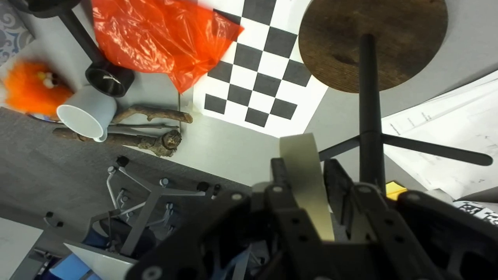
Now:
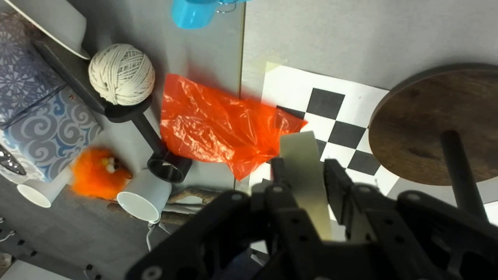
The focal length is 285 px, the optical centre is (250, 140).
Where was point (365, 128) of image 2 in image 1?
[296, 35]
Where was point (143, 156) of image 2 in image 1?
[82, 67]
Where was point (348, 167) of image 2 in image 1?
[283, 79]
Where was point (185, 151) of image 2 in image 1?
[124, 60]
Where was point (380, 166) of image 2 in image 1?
[311, 76]
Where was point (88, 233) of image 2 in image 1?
[44, 180]
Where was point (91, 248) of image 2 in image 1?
[49, 195]
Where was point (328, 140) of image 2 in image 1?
[264, 49]
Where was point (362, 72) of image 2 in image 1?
out of view
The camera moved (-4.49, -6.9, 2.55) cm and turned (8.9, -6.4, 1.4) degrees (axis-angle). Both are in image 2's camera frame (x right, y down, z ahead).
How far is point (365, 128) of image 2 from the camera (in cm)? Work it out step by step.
Match in image 1: (296, 35)
Lens distortion: small
Without the rotation = (296, 35) rotated by (-8.9, 6.4, -1.4) degrees = (325, 80)
Shift in y = 80 − 128 = -48 px
Pixels from centre = 80 − 140 = -60 px
Depth = (focal length × move down − pixels from centre × move ahead) / shift = (285 × (-6.9) − (-60) × 2.55) / (-48) = (-1966.5 − (-153)) / (-48) = -1813.5 / (-48) = 37.8 cm
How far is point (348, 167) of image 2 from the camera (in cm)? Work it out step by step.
Match in image 1: (283, 79)
Lens distortion: small
Without the rotation = (283, 79) rotated by (-8.9, 6.4, -1.4) degrees = (314, 122)
Shift in y = 122 − 167 = -45 px
Pixels from centre = 122 − 140 = -18 px
Depth = (focal length × move down − pixels from centre × move ahead) / shift = (285 × (-6.9) − (-18) × 2.55) / (-45) = (-1966.5 − (-45.9)) / (-45) = -1920.6 / (-45) = 42.7 cm
